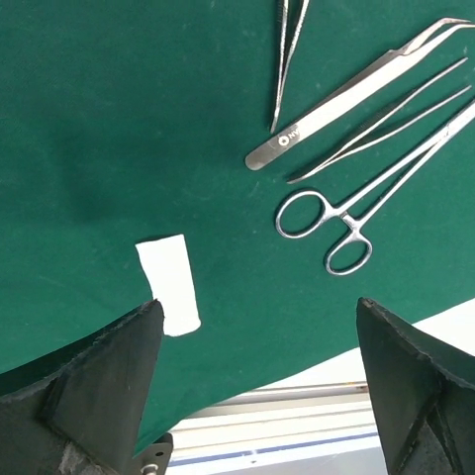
Tell me the sideways offset of the green cloth @ (113, 116) relative to the end effector. Measure in inches.
Answer:
left 2.3 inches
Teleop check — nudging the hand 1 inch forward, would it still be short of the green cloth @ (113, 116)?
Answer:
yes
